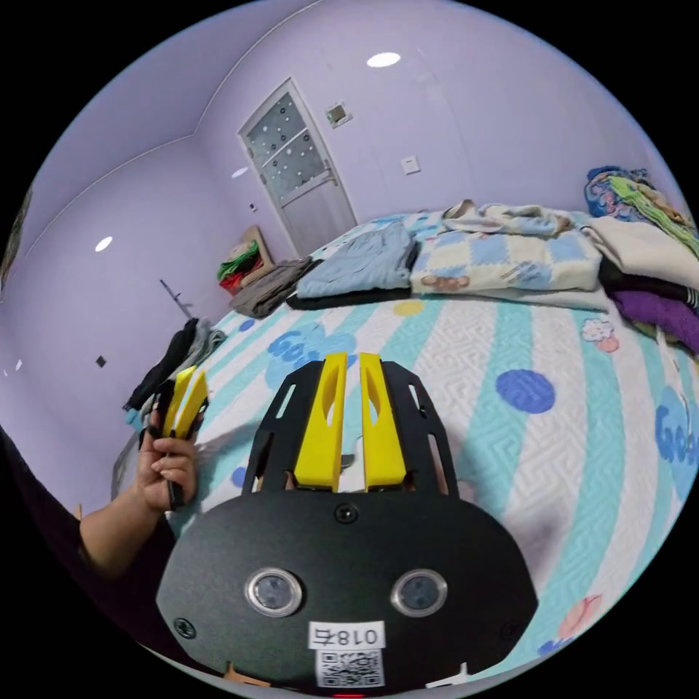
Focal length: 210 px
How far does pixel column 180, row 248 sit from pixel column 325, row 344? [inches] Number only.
98.8
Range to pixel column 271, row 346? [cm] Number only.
50.9
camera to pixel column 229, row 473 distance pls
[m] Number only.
0.265
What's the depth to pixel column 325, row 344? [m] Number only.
0.437
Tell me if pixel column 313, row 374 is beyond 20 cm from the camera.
no
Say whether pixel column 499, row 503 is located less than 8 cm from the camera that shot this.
no
